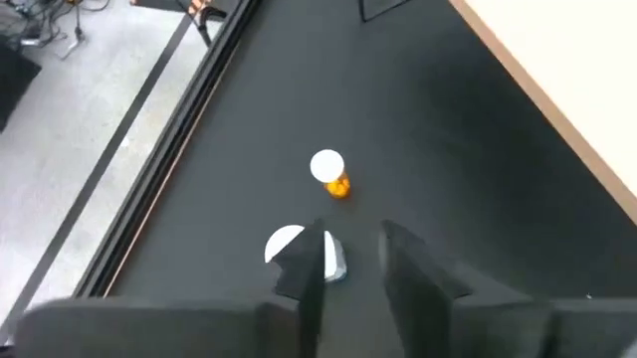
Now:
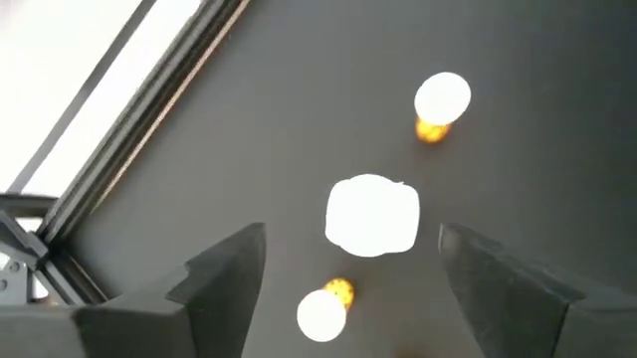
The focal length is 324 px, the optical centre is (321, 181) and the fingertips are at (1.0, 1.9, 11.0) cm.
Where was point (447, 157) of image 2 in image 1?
[354, 207]
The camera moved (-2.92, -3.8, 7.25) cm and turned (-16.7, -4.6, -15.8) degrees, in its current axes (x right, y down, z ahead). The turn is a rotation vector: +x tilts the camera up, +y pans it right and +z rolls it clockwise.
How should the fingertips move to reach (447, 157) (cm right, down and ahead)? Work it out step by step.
Same point in image 1: (354, 207)
Lens distortion: small
Without the rotation = (354, 207) rotated by (16.7, 4.6, 15.8) degrees = (386, 124)
Shift in x = 386 - 447 = -61 px
Pixels from centre = 386 - 321 = 65 px
Depth = (focal length * move right - pixels from centre * move ahead) / shift = (324 * (-2.92) - 65 * 7.25) / (-61) = (-946.08 - 471.25) / (-61) = -1417.33 / (-61) = 23.2 cm
Right of the camera = (x - centre x) * depth / focal length = (447 - 321) * 23.2 / 324 = 9.0 cm
Down from the camera = (y - centre y) * depth / focal length = (157 - 181) * 23.2 / 324 = -1.7 cm
Offset = (right, down, depth) - fingertips = (9.0, -1.7, 23.2) - (1.0, 1.9, 11.0) = (8.0, -3.6, 12.2) cm
Would the fingertips close on that exact spot? no
